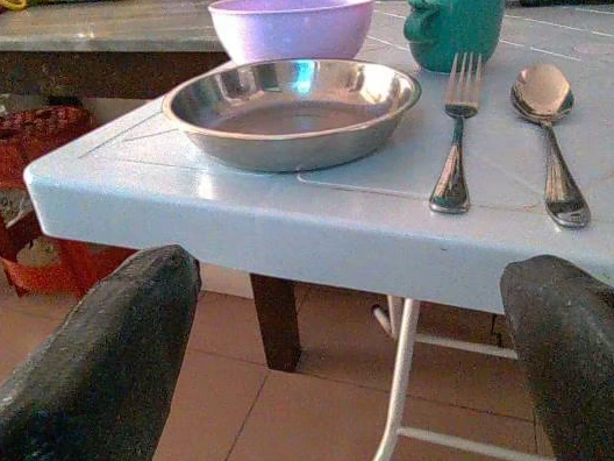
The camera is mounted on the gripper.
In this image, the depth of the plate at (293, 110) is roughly 0.343m.
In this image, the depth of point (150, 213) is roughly 0.262m.
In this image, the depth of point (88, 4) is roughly 1.025m.
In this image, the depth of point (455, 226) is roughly 0.209m.
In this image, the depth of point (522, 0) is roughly 0.695m.
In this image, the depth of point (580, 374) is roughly 0.071m.
